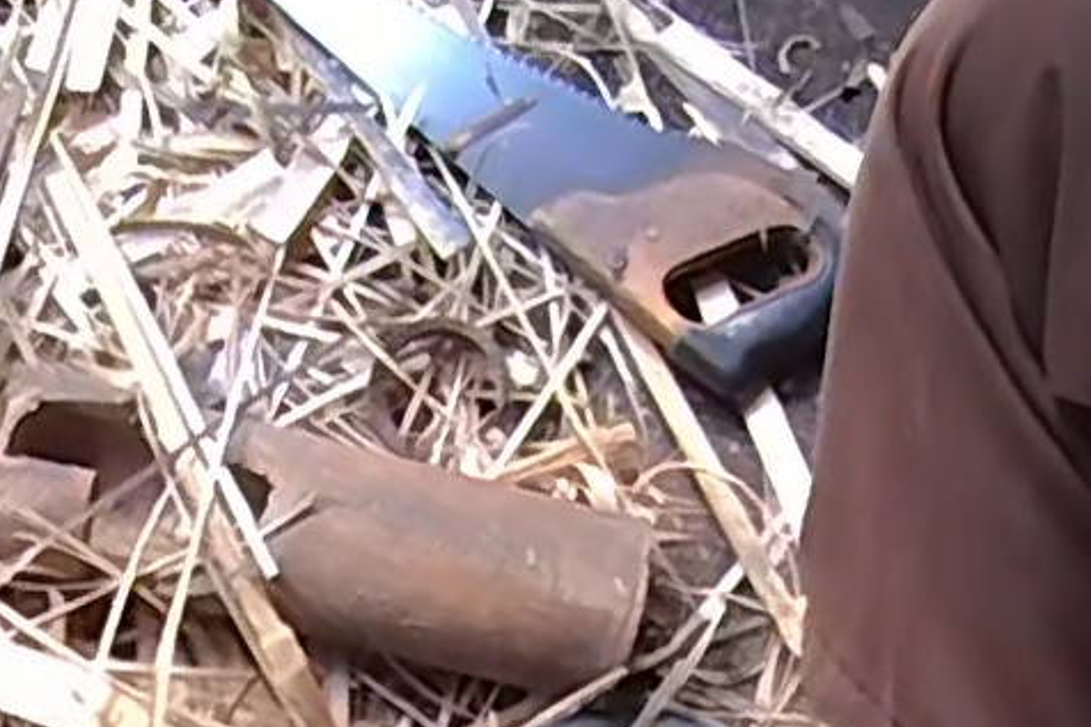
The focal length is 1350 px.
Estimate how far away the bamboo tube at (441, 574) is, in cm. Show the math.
Opposite edges: (229, 455), (650, 566)
True size ≈ 19.0 cm
Size in the image = sqrt((650 - 229)^2 + (566 - 455)^2) = 435 px
Depth = focal length * true size / size in the image = 1350 * 19.0 / 435 = 59.0 cm
